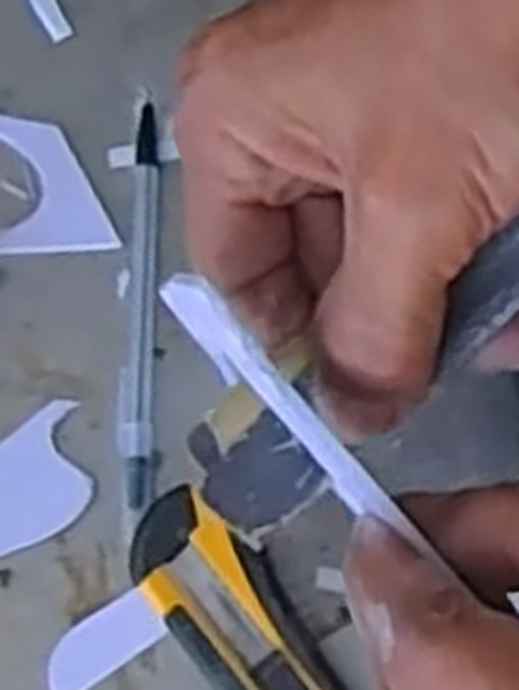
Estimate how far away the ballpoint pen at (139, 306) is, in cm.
48.4
